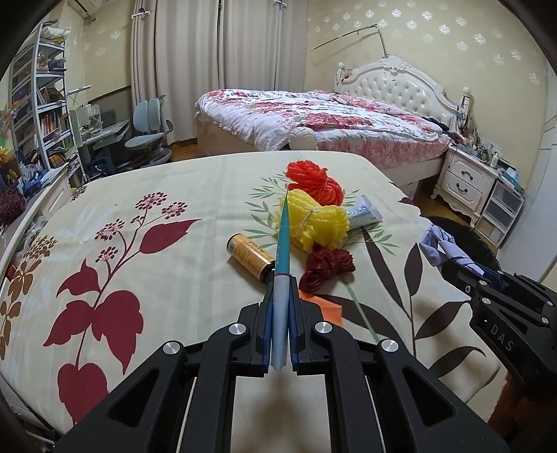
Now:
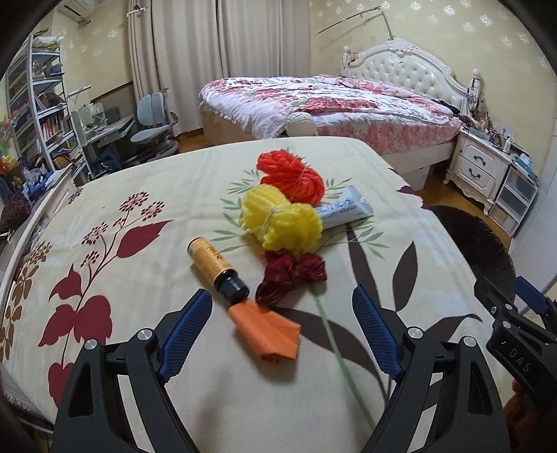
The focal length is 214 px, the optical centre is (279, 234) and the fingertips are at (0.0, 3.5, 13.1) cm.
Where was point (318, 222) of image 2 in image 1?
[347, 222]
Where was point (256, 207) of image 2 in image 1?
[295, 207]
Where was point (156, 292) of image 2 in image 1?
[193, 285]
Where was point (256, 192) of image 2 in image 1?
[293, 195]
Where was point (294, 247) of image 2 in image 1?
[327, 243]
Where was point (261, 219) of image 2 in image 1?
[299, 218]
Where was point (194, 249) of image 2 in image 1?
[235, 243]
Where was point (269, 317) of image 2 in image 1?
[315, 300]
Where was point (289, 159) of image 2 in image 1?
[316, 169]
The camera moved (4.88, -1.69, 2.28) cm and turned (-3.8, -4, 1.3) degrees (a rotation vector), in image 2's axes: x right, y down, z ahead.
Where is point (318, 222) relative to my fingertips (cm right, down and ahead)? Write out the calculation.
In image 1: (347, 222)
Lens distortion: small
Without the rotation = (347, 222) rotated by (3.8, 4, -1.3) degrees = (364, 205)
Shift in x = 364 - 318 = 46 px
Pixels from centre = 364 - 279 = 85 px
Depth = (focal length * move right - pixels from centre * move ahead) / shift = (214 * 4.88 - 85 * 2.28) / 46 = (1044.32 - 193.8) / 46 = 850.52 / 46 = 18.5 cm
Right of the camera = (x - centre x) * depth / focal length = (318 - 279) * 18.5 / 214 = 3.4 cm
Down from the camera = (y - centre y) * depth / focal length = (222 - 234) * 18.5 / 214 = -1.0 cm
From the fingertips = (right, down, depth) - fingertips = (3.4, -1.0, 18.5) - (0.0, 3.5, 13.1) = (3.4, -4.5, 5.4) cm
Between the fingers? no
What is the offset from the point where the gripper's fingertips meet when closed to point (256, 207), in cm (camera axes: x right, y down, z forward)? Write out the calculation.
In image 1: (295, 207)
Lens distortion: small
Without the rotation = (295, 207) rotated by (3.8, 4, -1.3) degrees = (310, 192)
Shift in x = 310 - 256 = 54 px
Pixels from centre = 310 - 279 = 31 px
Depth = (focal length * move right - pixels from centre * move ahead) / shift = (214 * 4.88 - 31 * 2.28) / 54 = (1044.32 - 70.68) / 54 = 973.64 / 54 = 18.0 cm
Right of the camera = (x - centre x) * depth / focal length = (256 - 279) * 18.0 / 214 = -1.9 cm
Down from the camera = (y - centre y) * depth / focal length = (207 - 234) * 18.0 / 214 = -2.3 cm
From the fingertips = (right, down, depth) - fingertips = (-1.9, -2.3, 18.0) - (0.0, 3.5, 13.1) = (-1.9, -5.8, 4.9) cm
Between the fingers? no
